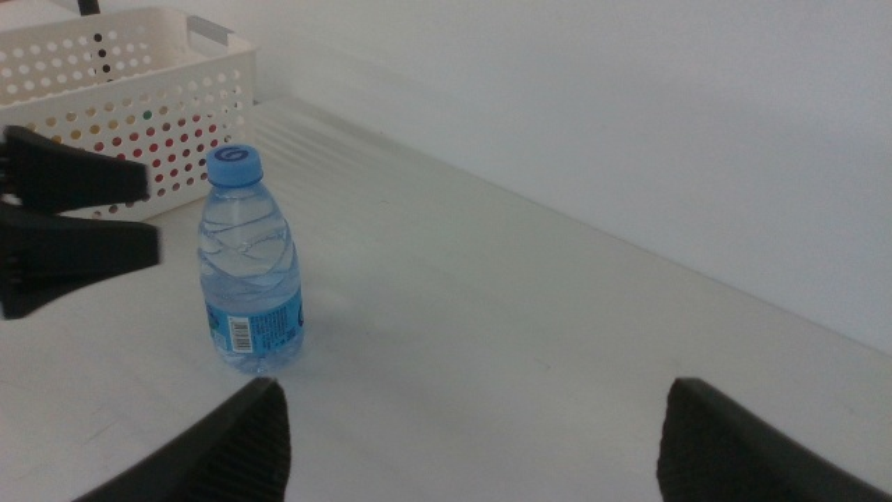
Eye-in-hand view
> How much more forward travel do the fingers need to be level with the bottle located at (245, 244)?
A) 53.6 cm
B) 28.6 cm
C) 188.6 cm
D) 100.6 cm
B) 28.6 cm
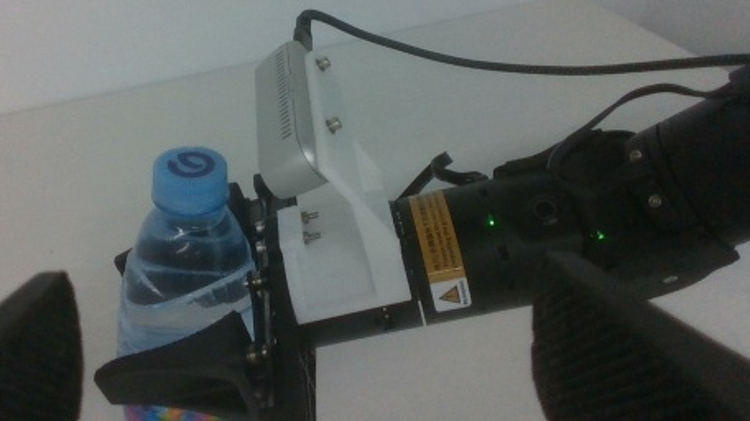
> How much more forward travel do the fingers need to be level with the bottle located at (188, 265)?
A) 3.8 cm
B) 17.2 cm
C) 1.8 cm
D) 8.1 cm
B) 17.2 cm
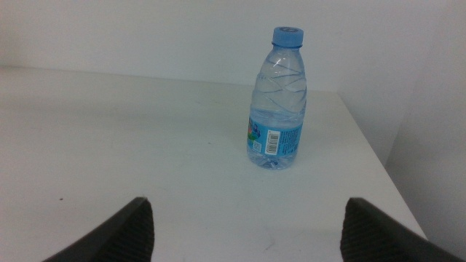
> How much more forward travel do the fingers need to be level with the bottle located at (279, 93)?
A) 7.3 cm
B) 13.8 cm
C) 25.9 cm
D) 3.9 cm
C) 25.9 cm
